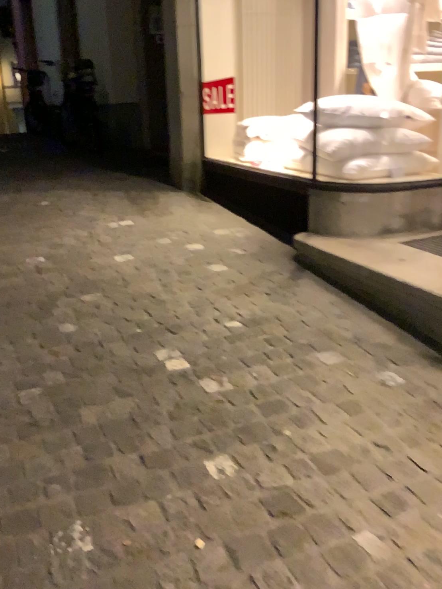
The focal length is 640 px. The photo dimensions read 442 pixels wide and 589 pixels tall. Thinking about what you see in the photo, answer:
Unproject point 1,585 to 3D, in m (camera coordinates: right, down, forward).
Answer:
(-0.52, 0.70, 1.50)

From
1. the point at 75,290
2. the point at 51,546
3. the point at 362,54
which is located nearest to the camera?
the point at 51,546

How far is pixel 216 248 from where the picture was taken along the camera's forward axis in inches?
155

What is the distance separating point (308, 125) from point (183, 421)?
2604 millimetres

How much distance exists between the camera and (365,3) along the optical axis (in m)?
4.30

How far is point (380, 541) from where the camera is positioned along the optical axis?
1.62 m

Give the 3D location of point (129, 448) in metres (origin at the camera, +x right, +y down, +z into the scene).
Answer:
(-0.29, 0.49, 2.01)

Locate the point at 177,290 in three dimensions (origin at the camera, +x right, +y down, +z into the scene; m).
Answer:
(-0.22, -0.02, 3.27)

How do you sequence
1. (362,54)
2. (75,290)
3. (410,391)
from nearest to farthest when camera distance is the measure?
(410,391) < (75,290) < (362,54)

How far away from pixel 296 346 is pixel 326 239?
1183 mm

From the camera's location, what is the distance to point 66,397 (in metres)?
2.30

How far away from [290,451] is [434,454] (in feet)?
1.42

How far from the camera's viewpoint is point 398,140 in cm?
369

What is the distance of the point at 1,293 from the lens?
3.28 m

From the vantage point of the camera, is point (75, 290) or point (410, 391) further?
point (75, 290)

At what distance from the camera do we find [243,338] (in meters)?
2.72

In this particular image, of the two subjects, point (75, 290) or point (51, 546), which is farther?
point (75, 290)

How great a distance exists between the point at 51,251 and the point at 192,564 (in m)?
2.75

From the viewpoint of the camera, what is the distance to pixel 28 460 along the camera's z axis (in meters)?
1.95

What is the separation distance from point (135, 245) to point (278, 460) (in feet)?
7.72

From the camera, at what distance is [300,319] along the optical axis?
2879mm

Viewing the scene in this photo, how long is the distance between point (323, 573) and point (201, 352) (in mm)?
1205
